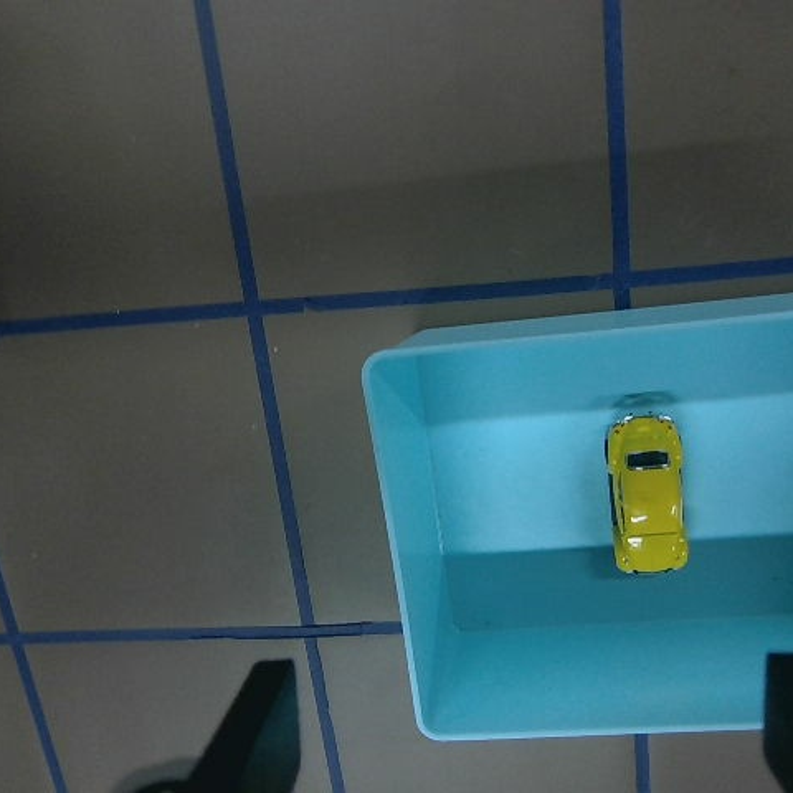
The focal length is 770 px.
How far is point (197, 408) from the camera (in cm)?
53.1
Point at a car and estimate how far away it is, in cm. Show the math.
Location: (643, 445)
Edges: (609, 496), (680, 491)
Apparent span = sqrt((680 - 609)^2 + (496 - 491)^2) = 71 px
Real span ≈ 4.4 cm
Depth = focal length * real span / apparent span = 770 * 4.4 / 71 = 47.7 cm
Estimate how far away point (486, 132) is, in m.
0.46
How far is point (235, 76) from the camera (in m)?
0.47
